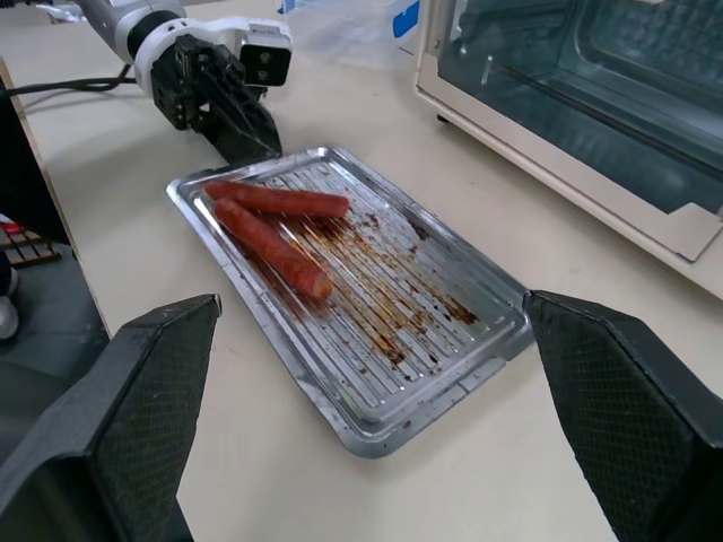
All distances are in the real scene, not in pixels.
the spot at (592, 212) ↔ the spot at (716, 307) distance	9.5 cm
true distance the spot at (649, 269) to the spot at (144, 184)	36.1 cm
range the spot at (319, 218) to the spot at (207, 43)	14.8 cm
distance from camera to the spot at (649, 269)	28.8 cm
the spot at (464, 317) depth (from camera)	25.7 cm
camera range to the spot at (592, 212)	31.6 cm
lens-to-spot at (319, 218) distance	30.9 cm
